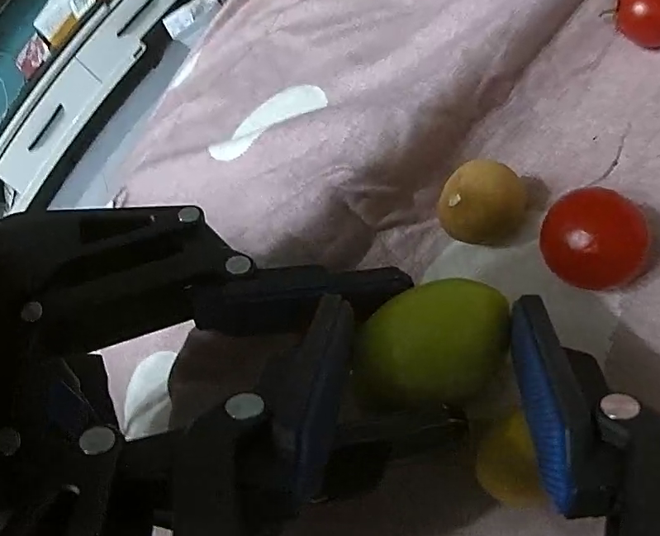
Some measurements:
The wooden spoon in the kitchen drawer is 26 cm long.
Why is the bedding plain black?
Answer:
It isn't; it's pinkish with white patches.
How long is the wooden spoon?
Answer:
The wooden spoon is 26 cm long.
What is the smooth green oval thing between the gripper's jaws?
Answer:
A green fruit
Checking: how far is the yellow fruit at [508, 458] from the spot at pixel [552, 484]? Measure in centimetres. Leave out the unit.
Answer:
3.2
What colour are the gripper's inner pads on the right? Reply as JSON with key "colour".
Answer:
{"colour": "blue"}
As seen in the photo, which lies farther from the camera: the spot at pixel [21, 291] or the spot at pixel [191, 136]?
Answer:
spot at pixel [191, 136]
